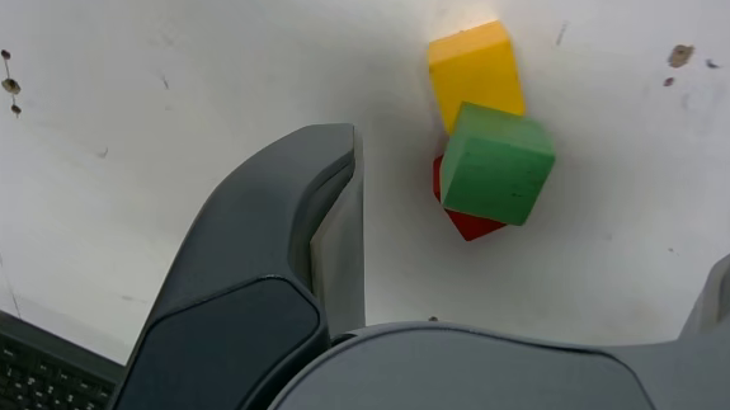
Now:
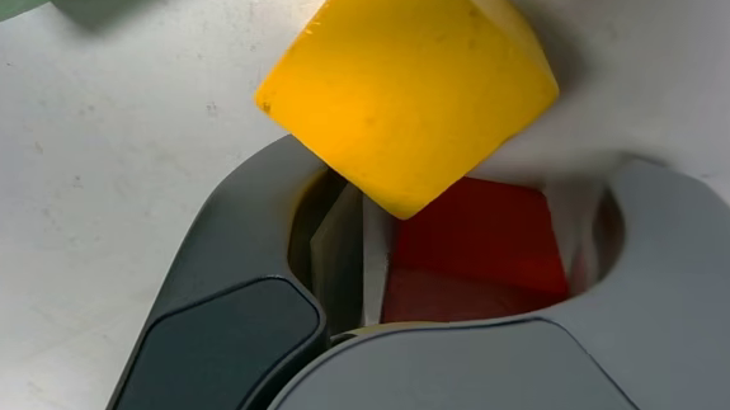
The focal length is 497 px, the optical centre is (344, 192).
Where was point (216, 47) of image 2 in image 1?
[399, 39]
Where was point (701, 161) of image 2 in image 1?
[577, 157]
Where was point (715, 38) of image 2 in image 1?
[596, 107]
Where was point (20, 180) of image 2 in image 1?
[241, 67]
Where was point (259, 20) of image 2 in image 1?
[426, 36]
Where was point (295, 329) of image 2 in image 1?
on the gripper
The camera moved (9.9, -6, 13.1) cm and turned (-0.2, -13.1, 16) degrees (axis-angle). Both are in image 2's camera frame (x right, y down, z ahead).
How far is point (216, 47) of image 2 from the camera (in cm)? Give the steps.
In image 1: (399, 39)
Lens distortion: small
Corrected for the turn = (399, 39) rotated by (0.2, 13.1, -16) degrees = (470, 5)
Shift in x = 470 - 216 = 254 px
Pixels from centre = 470 - 344 = 126 px
Depth = (focal length * move right - pixels from centre * move ahead) / shift = (497 * 9.9 - 126 * 13.1) / 254 = (4920.3 - 1650.6) / 254 = 3269.7 / 254 = 12.9 cm
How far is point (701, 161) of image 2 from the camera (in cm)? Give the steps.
In image 1: (577, 157)
Lens distortion: small
Corrected for the turn = (577, 157) rotated by (0.2, 13.1, -16) degrees = (711, 60)
Shift in y = 60 - 161 = -101 px
Pixels from centre = 60 - 192 = -132 px
Depth = (focal length * move down - pixels from centre * move ahead) / shift = (497 * (-6) - (-132) * 13.1) / (-101) = (-2982 - (-1729.2)) / (-101) = -1252.8 / (-101) = 12.4 cm
